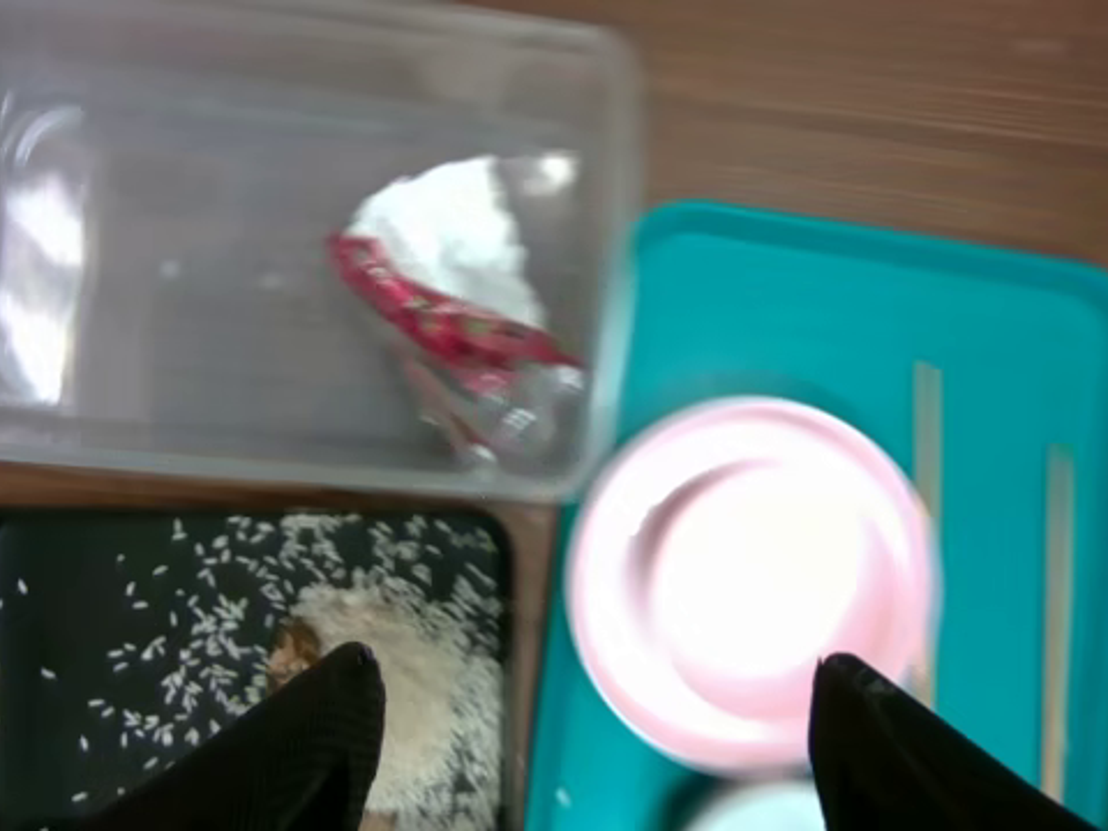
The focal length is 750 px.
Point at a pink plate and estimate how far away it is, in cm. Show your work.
Location: (753, 557)
Endpoints: (603, 694), (889, 460)
Span in pixels = sqrt((889 - 603)**2 + (694 - 460)**2) = 370 px
Actual span ~ 18.5 cm
Depth = focal length * actual span / span in pixels = 750 * 18.5 / 370 = 37.5 cm
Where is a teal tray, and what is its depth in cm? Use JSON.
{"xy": [795, 308], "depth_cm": 39.9}
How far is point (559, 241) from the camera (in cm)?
38.4
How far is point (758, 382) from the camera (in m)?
0.397
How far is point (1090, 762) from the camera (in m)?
0.400
